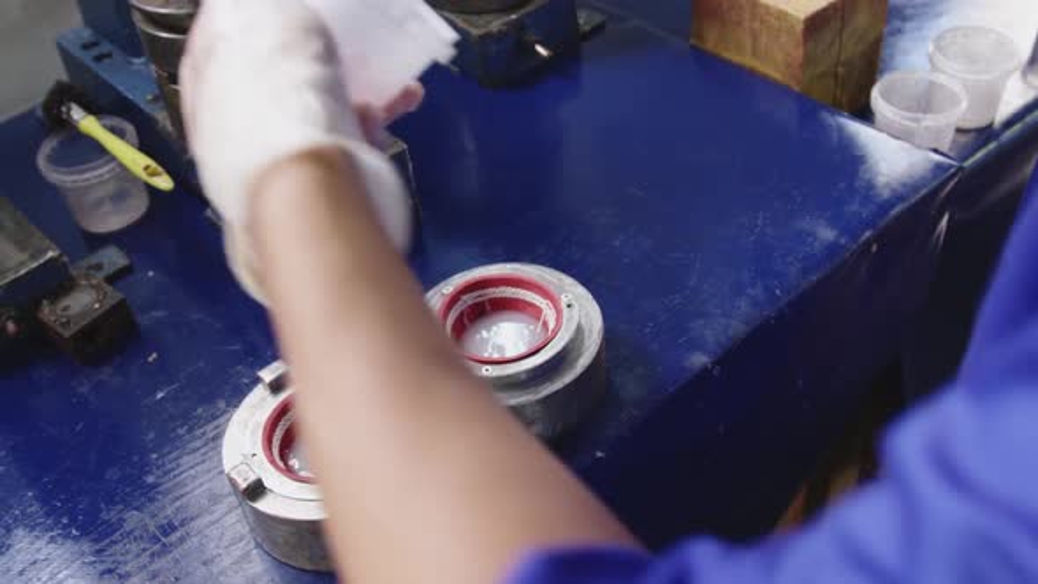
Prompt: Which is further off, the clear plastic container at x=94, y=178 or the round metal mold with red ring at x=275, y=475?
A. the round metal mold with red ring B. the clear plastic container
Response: B.

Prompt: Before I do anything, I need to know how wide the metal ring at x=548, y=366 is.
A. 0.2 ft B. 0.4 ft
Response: B.

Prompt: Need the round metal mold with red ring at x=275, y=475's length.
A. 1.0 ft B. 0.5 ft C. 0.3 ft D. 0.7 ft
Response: B.

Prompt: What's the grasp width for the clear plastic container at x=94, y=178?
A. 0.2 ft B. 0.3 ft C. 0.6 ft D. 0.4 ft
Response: B.

